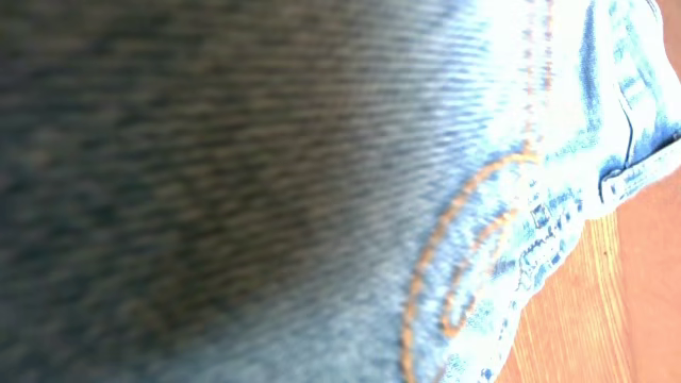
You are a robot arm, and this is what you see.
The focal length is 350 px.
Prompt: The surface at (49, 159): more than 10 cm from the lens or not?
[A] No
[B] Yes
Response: A

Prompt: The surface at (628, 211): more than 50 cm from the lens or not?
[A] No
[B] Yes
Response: A

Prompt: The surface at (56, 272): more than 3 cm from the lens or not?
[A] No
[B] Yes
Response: B

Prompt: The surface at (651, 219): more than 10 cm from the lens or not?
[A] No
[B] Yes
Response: B

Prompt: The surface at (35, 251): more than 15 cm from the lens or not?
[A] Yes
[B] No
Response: B

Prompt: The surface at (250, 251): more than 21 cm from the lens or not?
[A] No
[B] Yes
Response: A

